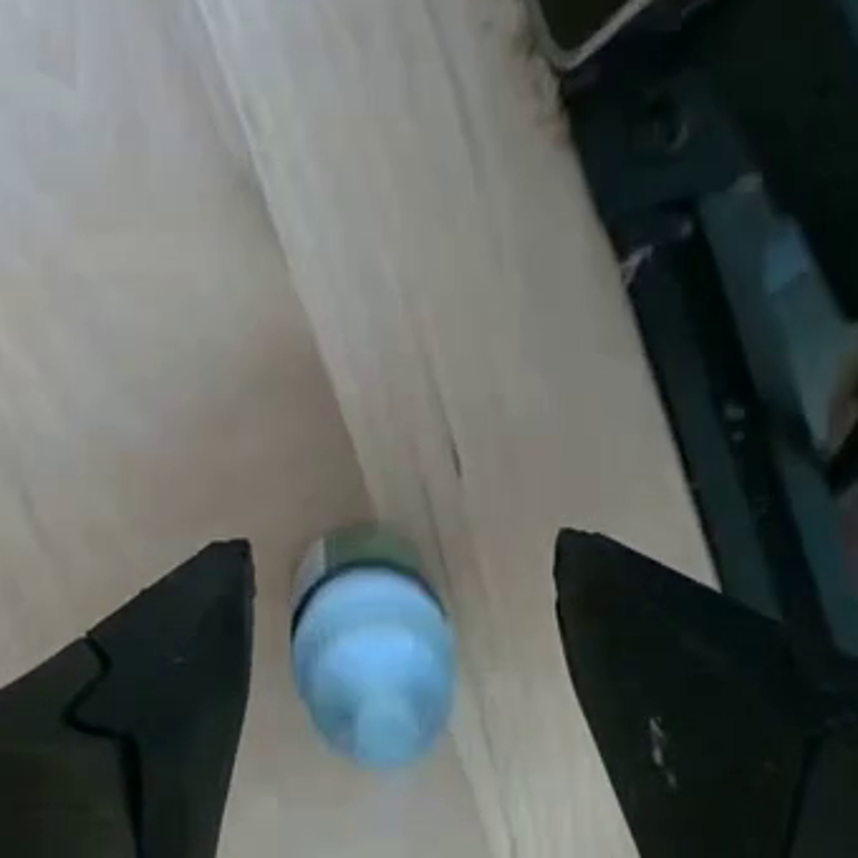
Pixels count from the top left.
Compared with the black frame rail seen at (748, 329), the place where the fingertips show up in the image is lower.
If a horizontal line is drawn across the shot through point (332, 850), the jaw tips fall above it.
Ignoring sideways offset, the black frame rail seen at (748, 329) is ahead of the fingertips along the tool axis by 0.8 in.
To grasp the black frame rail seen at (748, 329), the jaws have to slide right.
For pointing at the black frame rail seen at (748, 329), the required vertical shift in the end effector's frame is up.
